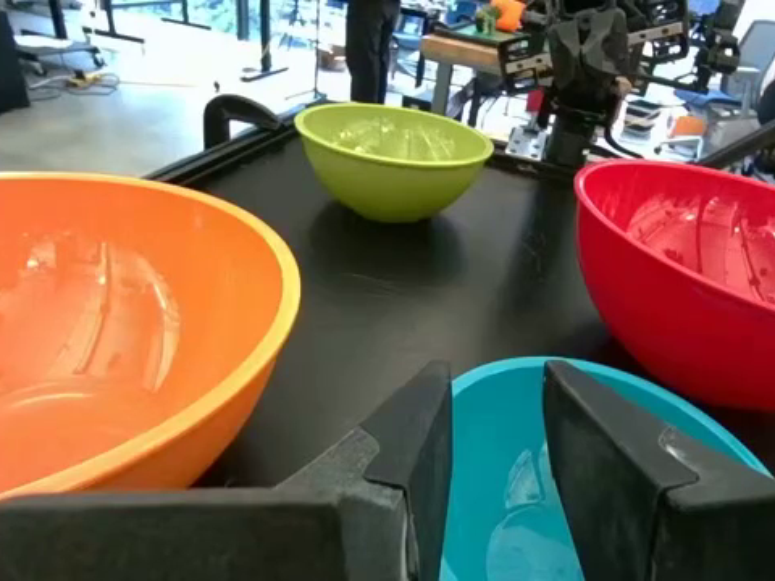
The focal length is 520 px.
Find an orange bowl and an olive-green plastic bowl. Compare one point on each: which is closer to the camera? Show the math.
Orange bowl: pixel (115, 284), depth ~ 27.7 cm
Olive-green plastic bowl: pixel (396, 191), depth ~ 45.9 cm
Comparison: 27.7 < 45.9
Closer to the camera: orange bowl
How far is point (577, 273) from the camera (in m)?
0.480
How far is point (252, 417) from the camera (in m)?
0.260
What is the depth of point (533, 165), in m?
0.722
